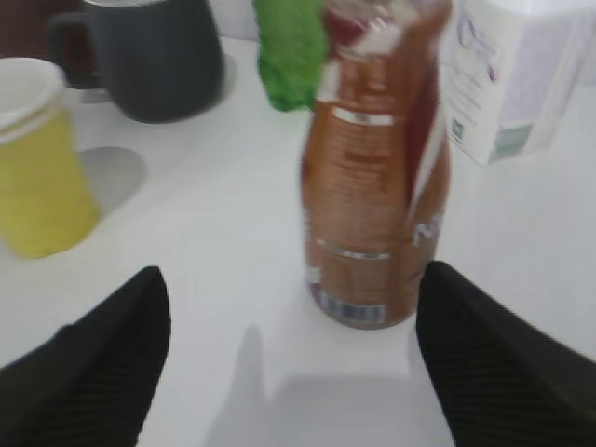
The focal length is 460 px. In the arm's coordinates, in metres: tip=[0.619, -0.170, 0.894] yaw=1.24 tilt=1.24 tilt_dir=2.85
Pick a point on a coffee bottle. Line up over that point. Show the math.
Coffee bottle: pixel (378, 178)
Going straight down, the gripper lands at: (316, 403)
Offset right in the image: about 0.026 m
Offset up in the image: about 0.028 m
Image right, in the arm's axes = (cos(yaw), sin(yaw)) = (cos(1.24), sin(1.24)) = (0.325, 0.946)
Image up, in the arm's axes = (-sin(yaw), cos(yaw)) = (-0.946, 0.325)
Move = offset right * image right + offset up * image up = 0.026 * (0.325, 0.946) + 0.028 * (-0.946, 0.325) = (-0.018, 0.034) m
New position = tip + move = (0.619, -0.170) + (-0.018, 0.034) = (0.601, -0.136) m
Length of the move = sqrt((-0.018)^2 + 0.034^2) = 0.038 m
Already lined up (within 0.02 m)? 0.038 >= 0.02, so no
